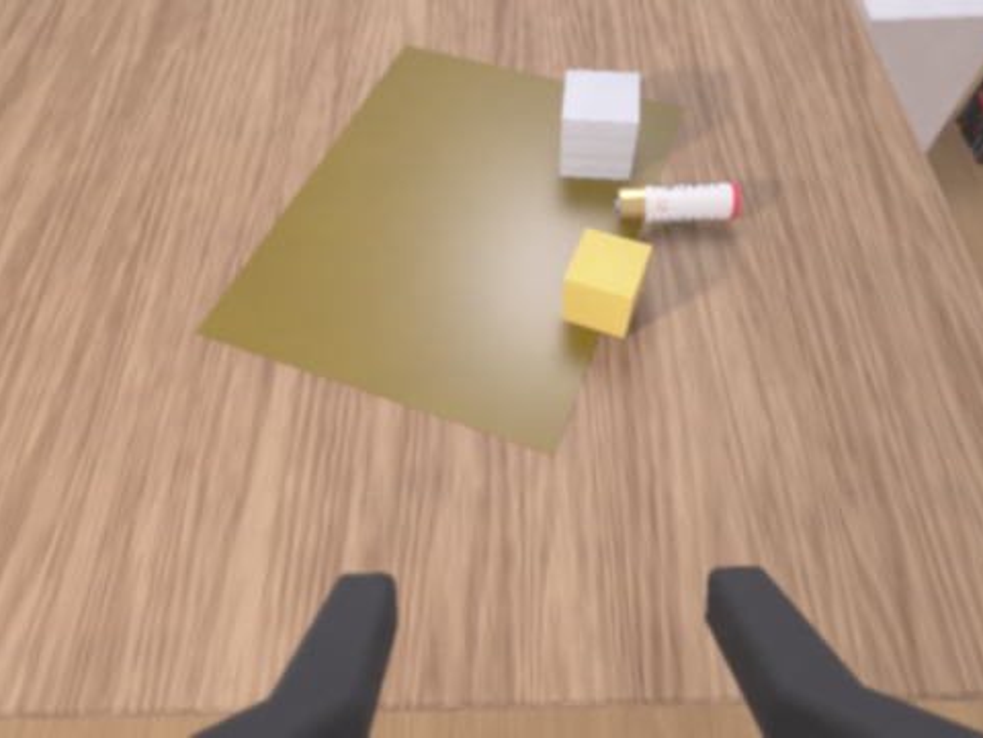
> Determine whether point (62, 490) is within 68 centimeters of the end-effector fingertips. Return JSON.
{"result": true}
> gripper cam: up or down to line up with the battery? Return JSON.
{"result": "up"}
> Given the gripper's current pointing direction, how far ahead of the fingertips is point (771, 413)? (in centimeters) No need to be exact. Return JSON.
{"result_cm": 23}
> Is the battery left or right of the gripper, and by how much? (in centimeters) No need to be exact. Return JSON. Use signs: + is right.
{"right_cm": 10}
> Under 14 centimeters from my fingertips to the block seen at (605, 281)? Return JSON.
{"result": false}
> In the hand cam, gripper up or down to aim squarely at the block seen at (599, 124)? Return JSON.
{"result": "up"}
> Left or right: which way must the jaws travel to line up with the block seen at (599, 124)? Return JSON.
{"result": "right"}
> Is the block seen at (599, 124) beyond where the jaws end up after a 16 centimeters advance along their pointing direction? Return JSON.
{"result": true}
